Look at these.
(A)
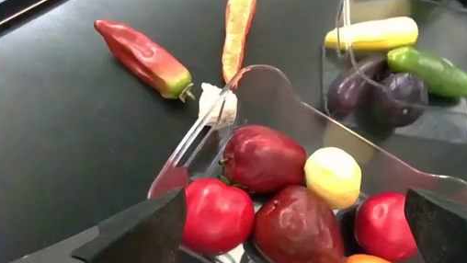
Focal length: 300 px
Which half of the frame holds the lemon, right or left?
right
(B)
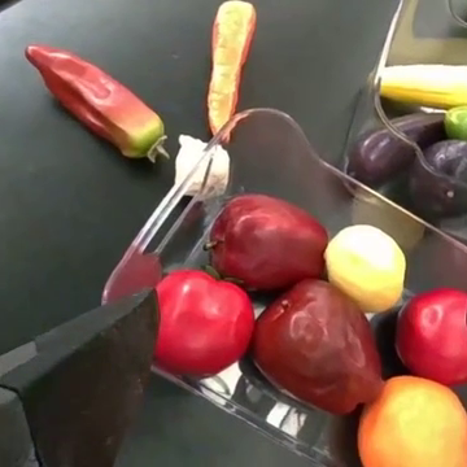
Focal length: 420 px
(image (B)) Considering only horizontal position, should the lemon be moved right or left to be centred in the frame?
left
